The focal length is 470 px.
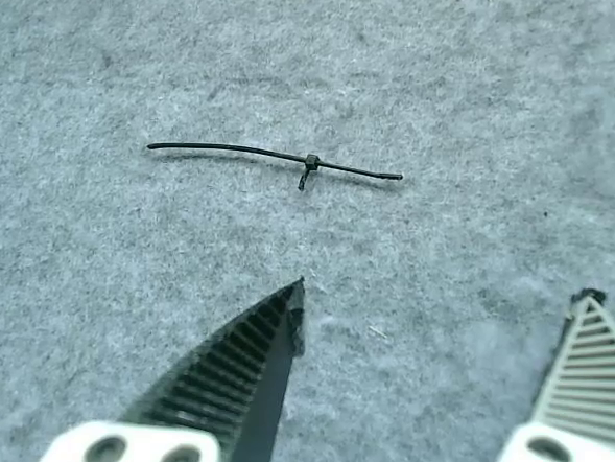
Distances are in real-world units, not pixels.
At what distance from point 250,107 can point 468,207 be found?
0.10 metres

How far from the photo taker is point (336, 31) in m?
0.20

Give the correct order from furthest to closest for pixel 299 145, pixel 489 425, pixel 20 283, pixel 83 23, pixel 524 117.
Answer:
pixel 83 23
pixel 20 283
pixel 299 145
pixel 524 117
pixel 489 425

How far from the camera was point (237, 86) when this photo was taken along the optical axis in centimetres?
20.5

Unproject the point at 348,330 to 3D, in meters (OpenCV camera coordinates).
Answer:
(0.014, 0.033, 0.157)

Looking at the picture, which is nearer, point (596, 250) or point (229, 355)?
point (229, 355)

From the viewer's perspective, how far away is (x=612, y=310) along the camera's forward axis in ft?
0.44

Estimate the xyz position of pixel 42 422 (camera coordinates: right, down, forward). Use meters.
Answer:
(-0.101, 0.073, 0.183)

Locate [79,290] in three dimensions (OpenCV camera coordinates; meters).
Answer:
(-0.094, 0.024, 0.198)

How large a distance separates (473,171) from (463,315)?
0.161 ft

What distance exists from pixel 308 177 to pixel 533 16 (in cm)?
10.2

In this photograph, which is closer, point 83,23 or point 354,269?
point 354,269

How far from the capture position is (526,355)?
13.9 cm

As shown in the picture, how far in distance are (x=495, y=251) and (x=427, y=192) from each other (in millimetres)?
30

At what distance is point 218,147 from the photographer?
0.19 meters

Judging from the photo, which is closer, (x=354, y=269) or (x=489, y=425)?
(x=489, y=425)

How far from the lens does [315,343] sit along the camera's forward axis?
15.9cm

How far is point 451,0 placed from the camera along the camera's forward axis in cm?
18.5

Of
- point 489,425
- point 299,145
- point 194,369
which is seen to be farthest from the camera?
point 299,145

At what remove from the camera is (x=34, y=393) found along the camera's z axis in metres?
0.19

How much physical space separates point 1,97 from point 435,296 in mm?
247

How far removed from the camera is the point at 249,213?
0.18 m

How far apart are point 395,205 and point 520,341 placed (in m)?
0.06
